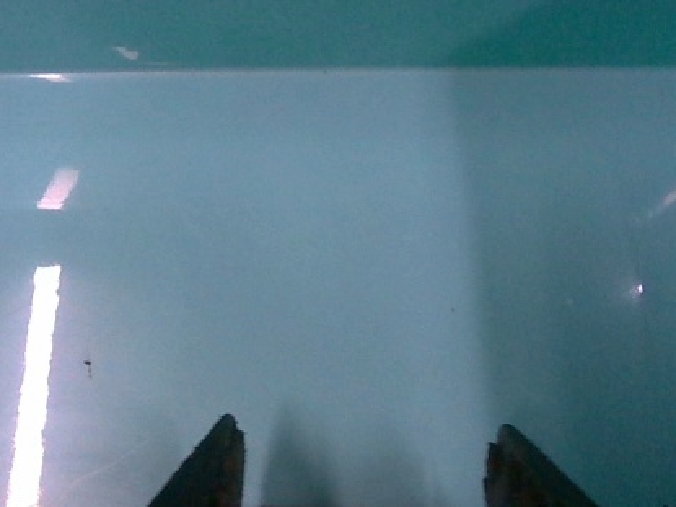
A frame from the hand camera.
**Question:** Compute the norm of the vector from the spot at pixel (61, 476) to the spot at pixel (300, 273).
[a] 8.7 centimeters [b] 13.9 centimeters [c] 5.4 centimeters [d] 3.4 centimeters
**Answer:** [c] 5.4 centimeters

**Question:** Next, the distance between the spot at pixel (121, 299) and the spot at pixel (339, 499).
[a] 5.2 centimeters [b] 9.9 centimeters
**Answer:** [a] 5.2 centimeters

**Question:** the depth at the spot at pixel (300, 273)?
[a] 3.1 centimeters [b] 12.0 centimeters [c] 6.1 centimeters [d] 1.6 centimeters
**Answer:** [b] 12.0 centimeters

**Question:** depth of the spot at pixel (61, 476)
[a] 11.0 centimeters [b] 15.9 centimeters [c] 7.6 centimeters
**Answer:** [a] 11.0 centimeters

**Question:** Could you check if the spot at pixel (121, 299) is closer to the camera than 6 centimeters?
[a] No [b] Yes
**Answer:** [a] No

